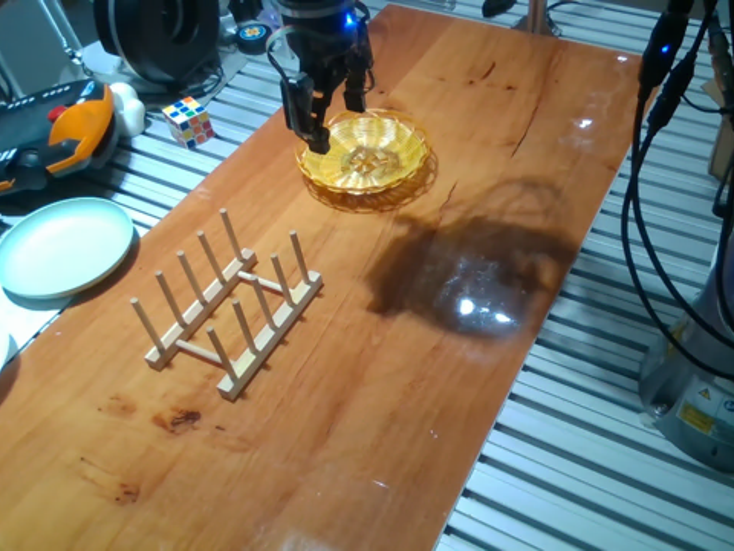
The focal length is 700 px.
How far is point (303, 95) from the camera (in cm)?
72.4
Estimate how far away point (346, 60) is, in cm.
76.4
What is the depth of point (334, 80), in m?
0.75
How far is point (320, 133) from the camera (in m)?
0.78
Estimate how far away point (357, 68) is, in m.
0.79
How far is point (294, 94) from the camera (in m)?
0.72
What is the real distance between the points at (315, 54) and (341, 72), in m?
0.06
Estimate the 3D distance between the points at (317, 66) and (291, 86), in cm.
3.6
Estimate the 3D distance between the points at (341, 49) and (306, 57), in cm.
3.7
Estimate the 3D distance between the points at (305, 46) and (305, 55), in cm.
1.1
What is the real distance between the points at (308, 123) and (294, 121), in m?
0.02
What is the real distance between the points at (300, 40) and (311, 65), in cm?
2.7
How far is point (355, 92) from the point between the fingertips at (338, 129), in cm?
4.9
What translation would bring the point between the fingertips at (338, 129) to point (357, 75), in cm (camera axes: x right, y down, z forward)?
2.5, -5.3, -3.5
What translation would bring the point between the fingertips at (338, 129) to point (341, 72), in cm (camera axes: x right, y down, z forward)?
1.1, -5.1, -5.6
